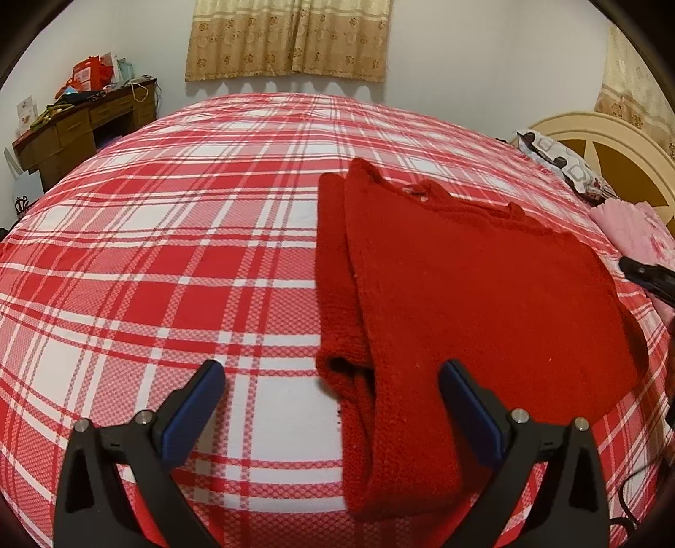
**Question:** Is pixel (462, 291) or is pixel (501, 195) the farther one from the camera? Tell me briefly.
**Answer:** That would be pixel (501, 195).

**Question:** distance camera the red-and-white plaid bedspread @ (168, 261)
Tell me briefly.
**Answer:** Looks like 158 millimetres.

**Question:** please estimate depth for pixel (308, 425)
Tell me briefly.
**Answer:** About 102 millimetres.

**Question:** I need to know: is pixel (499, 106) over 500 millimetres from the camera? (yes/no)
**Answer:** yes

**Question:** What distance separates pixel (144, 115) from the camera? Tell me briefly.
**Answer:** Depth: 1248 millimetres.

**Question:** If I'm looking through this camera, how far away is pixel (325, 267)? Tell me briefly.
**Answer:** Roughly 144 millimetres from the viewpoint.

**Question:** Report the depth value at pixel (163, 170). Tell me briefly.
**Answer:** That's 254 millimetres.

